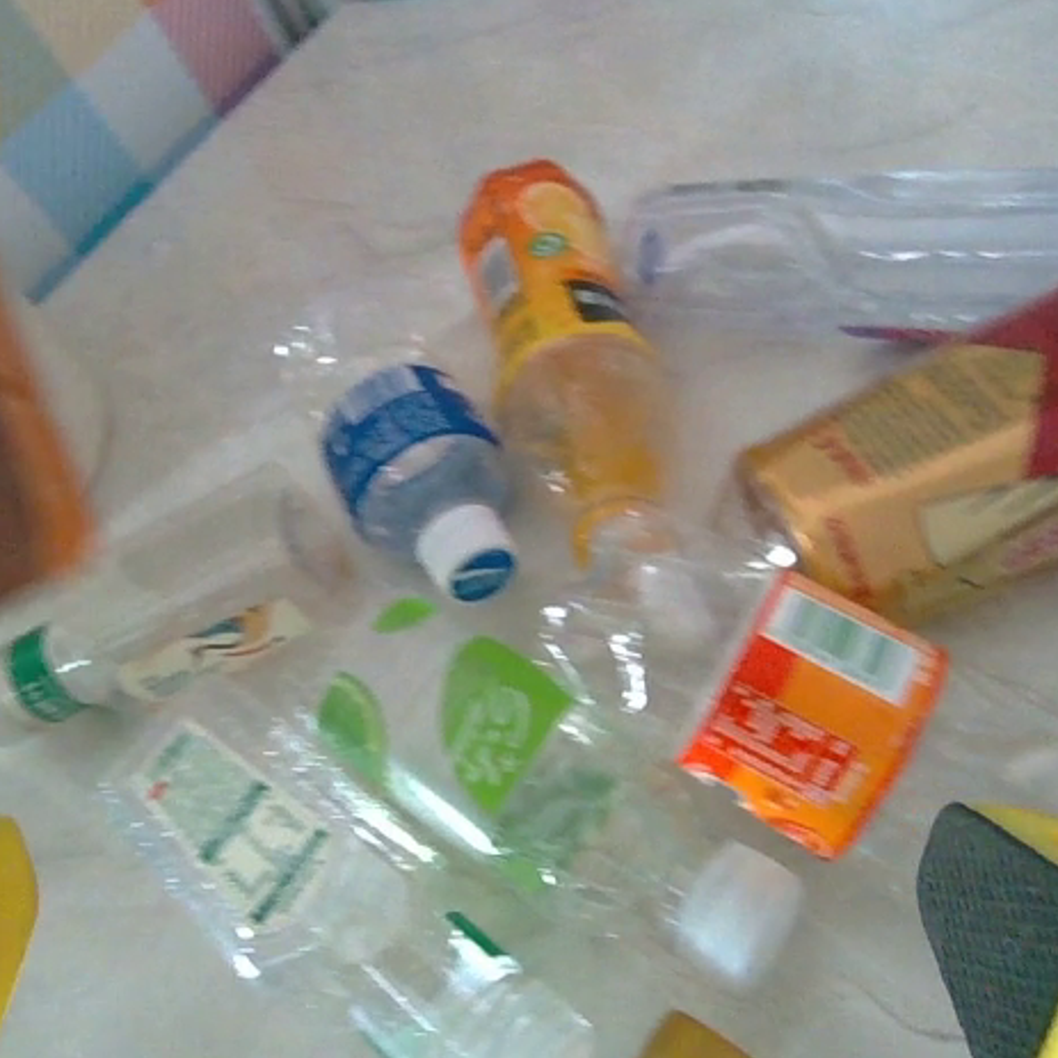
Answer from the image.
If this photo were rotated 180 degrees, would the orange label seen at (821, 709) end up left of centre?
Yes.
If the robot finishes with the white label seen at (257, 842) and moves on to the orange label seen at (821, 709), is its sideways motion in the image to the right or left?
Right.
